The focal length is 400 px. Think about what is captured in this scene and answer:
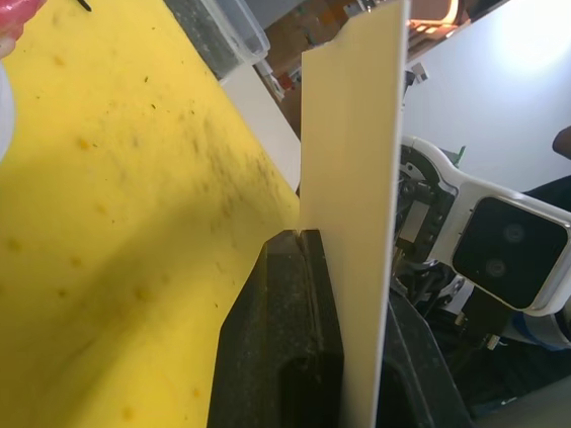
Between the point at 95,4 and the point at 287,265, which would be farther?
the point at 95,4

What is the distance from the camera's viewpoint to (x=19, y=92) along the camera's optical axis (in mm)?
173

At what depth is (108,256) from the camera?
176mm

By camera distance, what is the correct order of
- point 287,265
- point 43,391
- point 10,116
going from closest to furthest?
1. point 287,265
2. point 43,391
3. point 10,116

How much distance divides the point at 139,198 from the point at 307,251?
0.524 ft

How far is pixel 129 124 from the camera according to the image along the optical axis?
0.23 meters

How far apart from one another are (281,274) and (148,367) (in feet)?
0.41

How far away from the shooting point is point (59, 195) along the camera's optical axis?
0.17 m

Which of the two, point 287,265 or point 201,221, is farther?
point 201,221

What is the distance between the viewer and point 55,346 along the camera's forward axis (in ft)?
0.45

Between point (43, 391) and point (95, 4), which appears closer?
point (43, 391)

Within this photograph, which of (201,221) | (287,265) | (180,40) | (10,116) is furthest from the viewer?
(180,40)

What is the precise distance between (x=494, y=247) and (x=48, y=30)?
0.25 metres

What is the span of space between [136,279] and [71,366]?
53mm

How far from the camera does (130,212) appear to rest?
0.661ft

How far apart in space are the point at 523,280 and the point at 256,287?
0.477 ft

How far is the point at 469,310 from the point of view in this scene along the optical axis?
0.20 metres

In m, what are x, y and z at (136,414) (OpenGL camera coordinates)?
(-0.058, -0.077, -0.152)

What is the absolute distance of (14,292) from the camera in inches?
5.20

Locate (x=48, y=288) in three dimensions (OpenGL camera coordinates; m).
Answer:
(-0.087, -0.027, -0.143)

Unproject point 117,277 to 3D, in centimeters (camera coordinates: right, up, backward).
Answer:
(-7.4, -2.8, -17.5)

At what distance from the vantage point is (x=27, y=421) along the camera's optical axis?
118 millimetres

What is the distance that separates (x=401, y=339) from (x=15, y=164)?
0.16 meters
